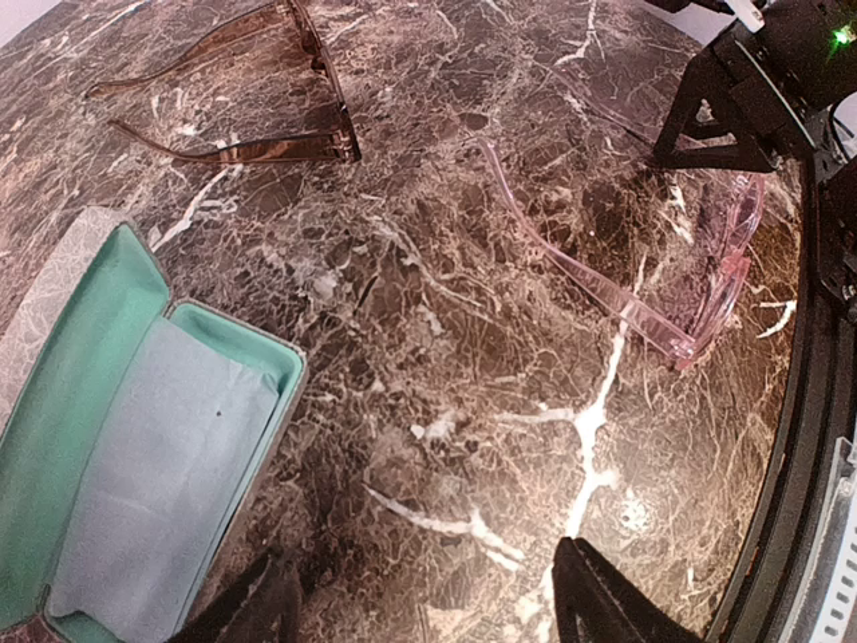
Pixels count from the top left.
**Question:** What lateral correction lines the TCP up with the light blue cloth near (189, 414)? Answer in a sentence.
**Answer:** The horizontal offset in the image from the tool tip to the light blue cloth near (189, 414) is 9.5 cm to the left.

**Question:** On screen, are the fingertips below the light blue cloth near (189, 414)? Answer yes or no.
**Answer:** Yes.

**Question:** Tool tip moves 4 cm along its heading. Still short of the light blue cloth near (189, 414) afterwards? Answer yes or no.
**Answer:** yes

